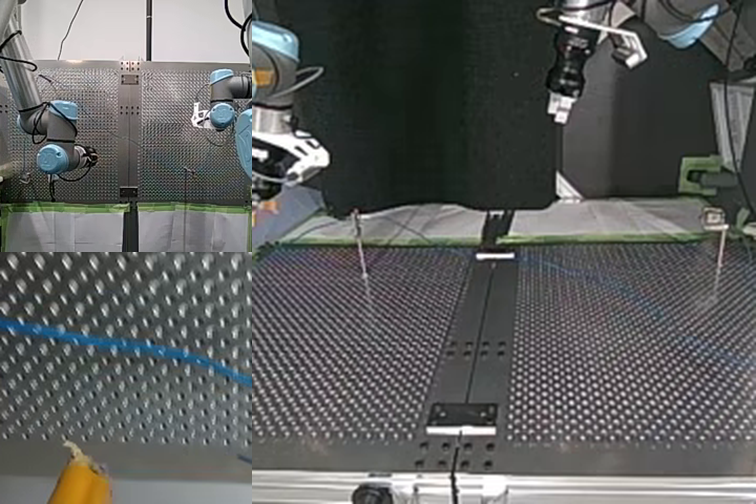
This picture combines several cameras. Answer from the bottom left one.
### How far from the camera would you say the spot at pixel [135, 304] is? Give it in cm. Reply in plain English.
Relative to the camera, the spot at pixel [135, 304] sits at a depth of 39.9 cm.

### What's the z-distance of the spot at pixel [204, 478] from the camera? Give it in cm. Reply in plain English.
The camera is separated from the spot at pixel [204, 478] by 53.2 cm.

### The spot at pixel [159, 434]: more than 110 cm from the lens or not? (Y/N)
N

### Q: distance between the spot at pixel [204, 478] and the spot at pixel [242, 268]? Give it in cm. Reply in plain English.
Between the spot at pixel [204, 478] and the spot at pixel [242, 268], the distance is 25.0 cm.

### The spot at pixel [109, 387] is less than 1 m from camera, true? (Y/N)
Y

